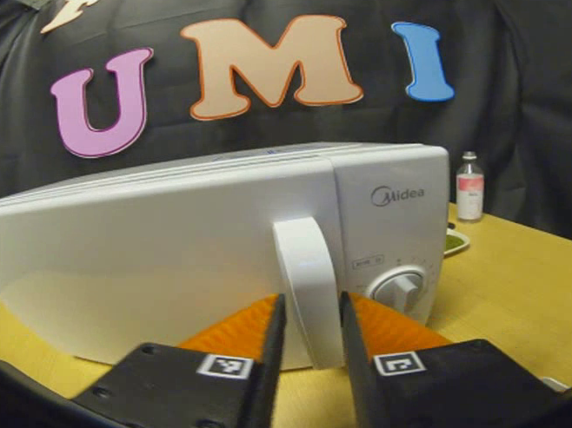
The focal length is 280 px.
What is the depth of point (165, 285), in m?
0.14
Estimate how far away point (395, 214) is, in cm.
15.7
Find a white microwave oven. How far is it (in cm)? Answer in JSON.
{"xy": [202, 257], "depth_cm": 14.0}
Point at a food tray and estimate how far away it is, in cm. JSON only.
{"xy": [455, 242], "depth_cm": 43.2}
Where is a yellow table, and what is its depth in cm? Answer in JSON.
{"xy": [532, 293], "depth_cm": 25.2}
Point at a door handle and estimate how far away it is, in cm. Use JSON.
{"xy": [307, 284], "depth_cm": 12.0}
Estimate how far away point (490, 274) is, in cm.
32.5
